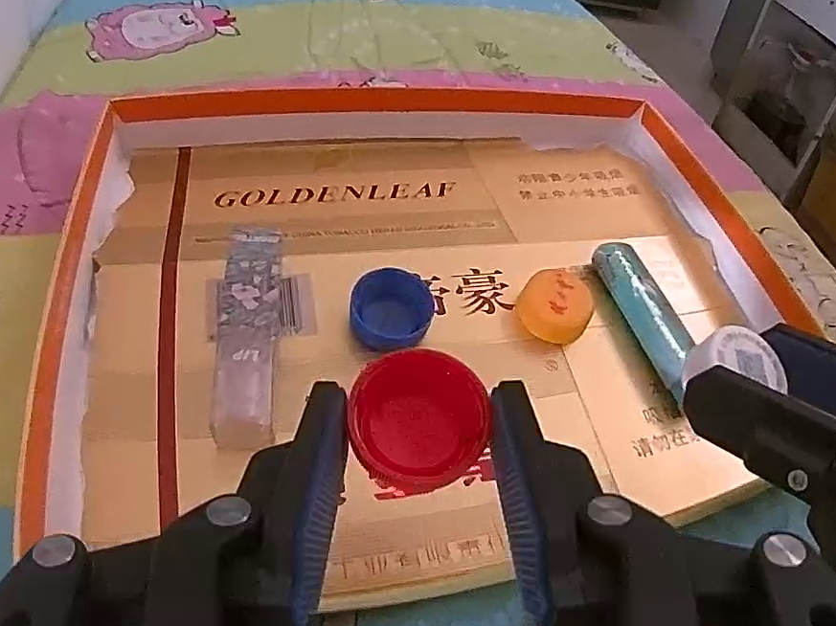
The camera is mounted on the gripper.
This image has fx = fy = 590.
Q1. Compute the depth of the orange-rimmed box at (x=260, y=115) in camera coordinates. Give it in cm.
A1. 27.9

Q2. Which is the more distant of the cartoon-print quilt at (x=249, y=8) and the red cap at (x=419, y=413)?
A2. cartoon-print quilt

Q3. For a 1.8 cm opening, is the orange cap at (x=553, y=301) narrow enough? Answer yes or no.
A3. no

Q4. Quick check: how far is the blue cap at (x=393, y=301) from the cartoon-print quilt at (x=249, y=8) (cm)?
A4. 32.0

